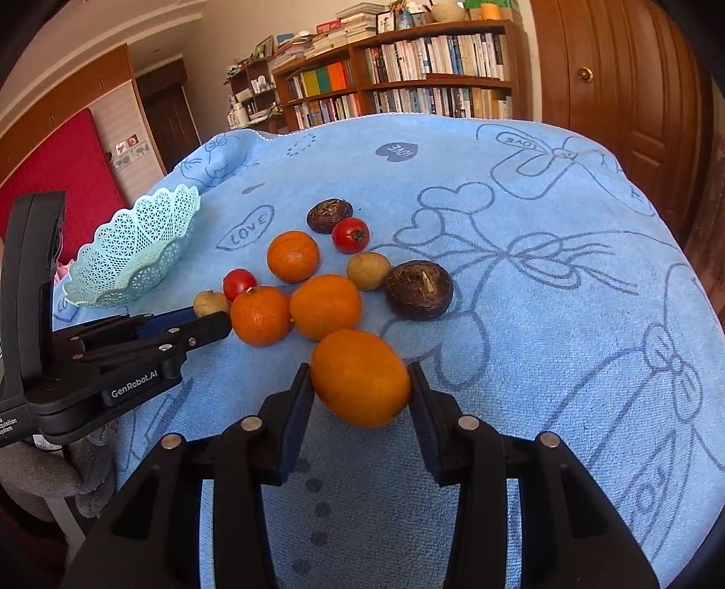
closer to camera: the spot at pixel x=415, y=510 or the spot at pixel x=274, y=70?
the spot at pixel x=415, y=510
Where along the depth axis is the spot at pixel x=229, y=405, counting from the camera?
5.6in
Let me know the depth of the spot at pixel x=333, y=246.
9.1in
